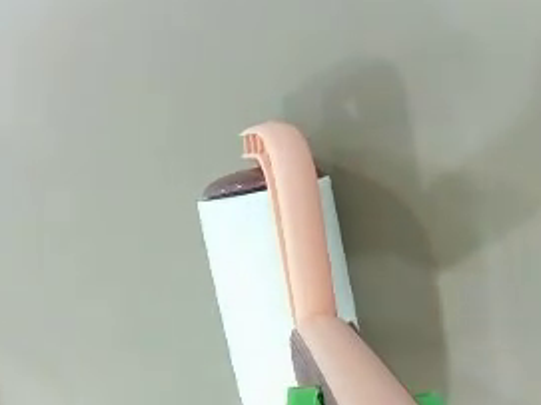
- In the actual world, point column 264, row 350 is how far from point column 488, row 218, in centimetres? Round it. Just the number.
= 8
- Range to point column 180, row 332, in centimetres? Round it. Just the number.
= 31
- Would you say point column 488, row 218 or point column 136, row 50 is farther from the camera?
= point column 136, row 50
